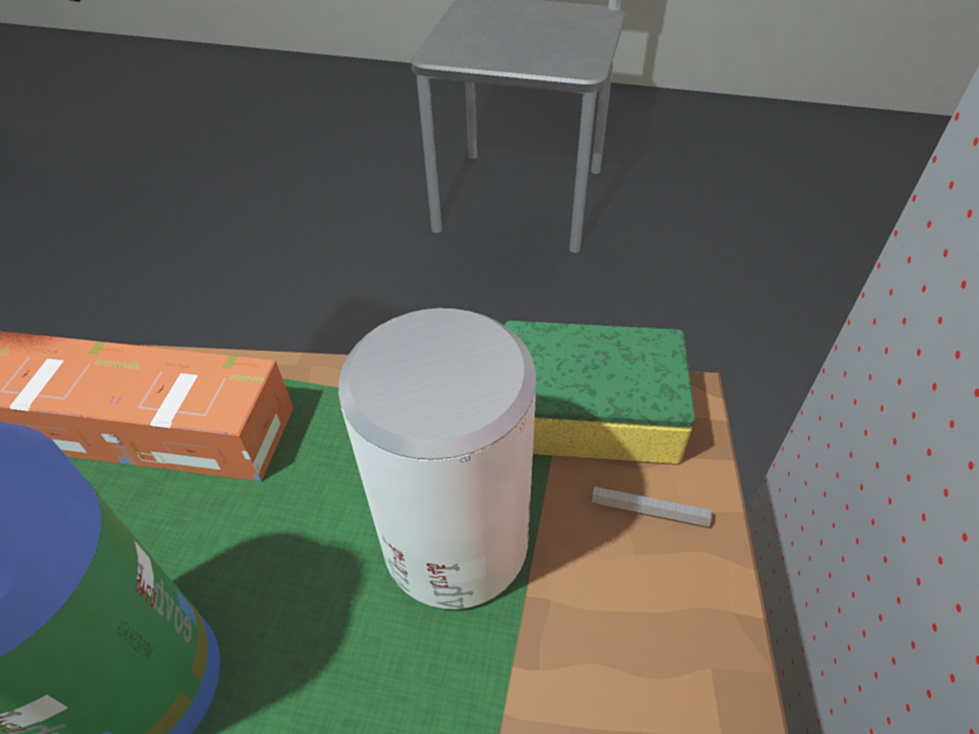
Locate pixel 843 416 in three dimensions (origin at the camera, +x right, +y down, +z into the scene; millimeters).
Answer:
(187, 26, 361)

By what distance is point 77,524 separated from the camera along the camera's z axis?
18.8 centimetres

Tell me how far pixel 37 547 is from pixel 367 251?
1.68 metres

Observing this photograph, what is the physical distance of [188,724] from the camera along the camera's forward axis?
0.26 m

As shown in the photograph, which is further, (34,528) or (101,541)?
(101,541)

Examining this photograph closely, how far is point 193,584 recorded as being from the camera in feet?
1.00

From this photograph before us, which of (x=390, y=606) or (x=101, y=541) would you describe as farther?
(x=390, y=606)

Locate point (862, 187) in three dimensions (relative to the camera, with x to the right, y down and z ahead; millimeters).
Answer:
(1072, -515, 1960)

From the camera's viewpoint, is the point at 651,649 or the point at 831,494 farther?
the point at 831,494

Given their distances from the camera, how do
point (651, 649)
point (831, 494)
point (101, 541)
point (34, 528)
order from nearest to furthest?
1. point (34, 528)
2. point (101, 541)
3. point (651, 649)
4. point (831, 494)

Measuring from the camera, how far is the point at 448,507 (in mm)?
229

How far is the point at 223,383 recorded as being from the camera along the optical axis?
1.090 ft

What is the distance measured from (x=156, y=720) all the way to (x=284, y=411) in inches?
6.15

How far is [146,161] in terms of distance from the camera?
6.950 ft

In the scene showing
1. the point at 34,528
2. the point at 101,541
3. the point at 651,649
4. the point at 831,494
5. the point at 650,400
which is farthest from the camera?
the point at 831,494

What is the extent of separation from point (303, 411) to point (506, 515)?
0.537 feet

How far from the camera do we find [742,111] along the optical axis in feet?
7.43

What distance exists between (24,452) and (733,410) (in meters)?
1.40

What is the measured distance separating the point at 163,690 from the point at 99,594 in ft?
0.20

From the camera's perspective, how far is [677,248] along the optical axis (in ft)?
5.88

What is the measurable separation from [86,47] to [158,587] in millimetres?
3157

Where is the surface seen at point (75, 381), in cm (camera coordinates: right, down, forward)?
(-20.3, 0.7, 33.5)

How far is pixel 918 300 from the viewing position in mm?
295
